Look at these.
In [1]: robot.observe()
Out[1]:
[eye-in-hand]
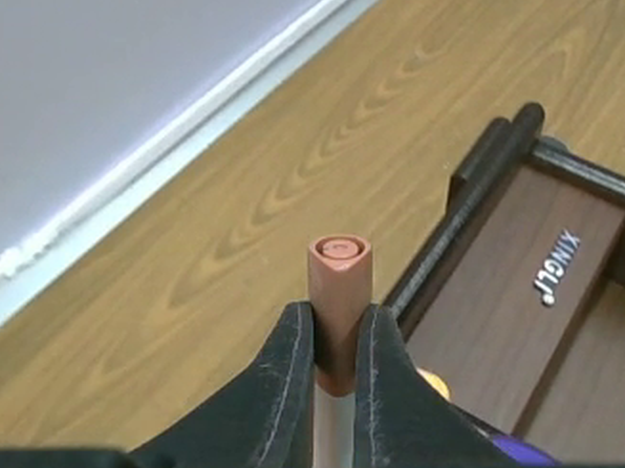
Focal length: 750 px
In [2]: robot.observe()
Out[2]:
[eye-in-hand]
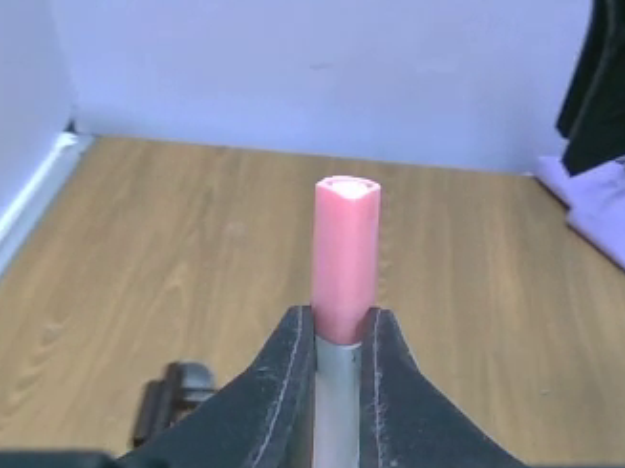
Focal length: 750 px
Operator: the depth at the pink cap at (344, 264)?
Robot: 14.0 cm
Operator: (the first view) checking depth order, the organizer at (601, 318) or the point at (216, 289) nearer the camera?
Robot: The organizer at (601, 318)
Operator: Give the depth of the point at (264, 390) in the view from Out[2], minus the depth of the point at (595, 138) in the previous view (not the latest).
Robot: -33.3 cm
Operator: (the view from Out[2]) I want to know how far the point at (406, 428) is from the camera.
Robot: 8.5 cm
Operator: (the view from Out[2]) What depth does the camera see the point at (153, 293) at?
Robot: 59.7 cm
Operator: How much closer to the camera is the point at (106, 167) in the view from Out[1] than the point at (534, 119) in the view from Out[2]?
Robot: 29.2 cm
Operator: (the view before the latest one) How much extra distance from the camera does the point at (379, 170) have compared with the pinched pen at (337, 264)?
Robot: 29.7 cm
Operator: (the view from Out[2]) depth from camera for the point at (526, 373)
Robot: 53.4 cm
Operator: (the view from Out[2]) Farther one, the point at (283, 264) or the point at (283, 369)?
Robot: The point at (283, 264)
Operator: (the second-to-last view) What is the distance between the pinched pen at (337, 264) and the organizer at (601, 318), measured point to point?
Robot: 16.1 cm
